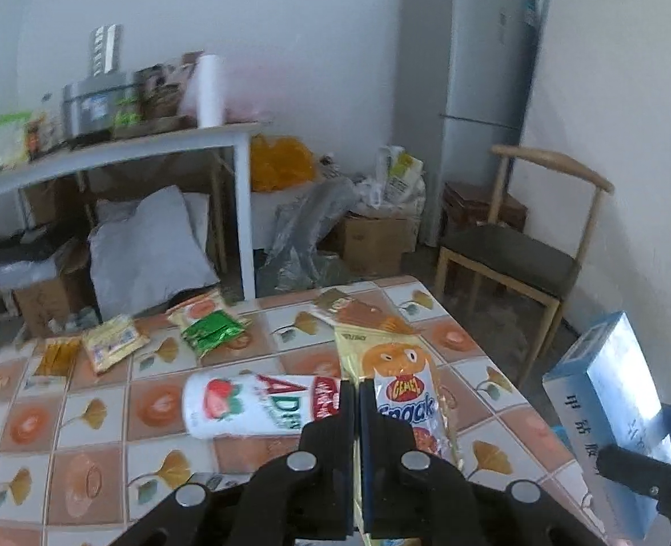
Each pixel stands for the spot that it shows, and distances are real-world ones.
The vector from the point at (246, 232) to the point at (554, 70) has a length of 158.7 cm.
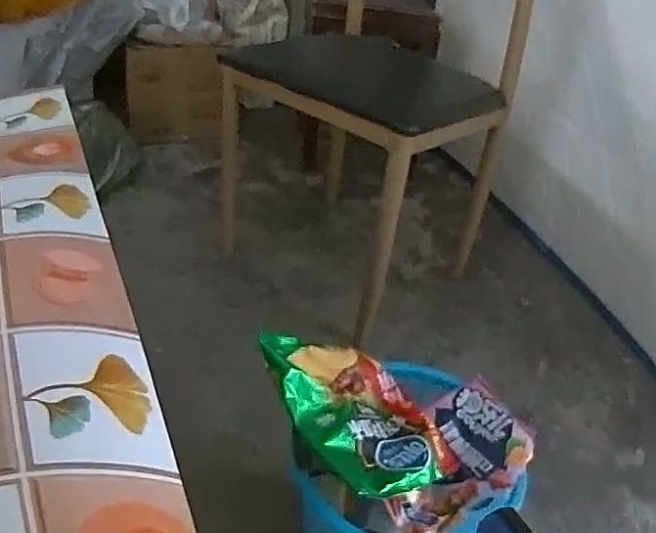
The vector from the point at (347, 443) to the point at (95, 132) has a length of 100.5 cm.
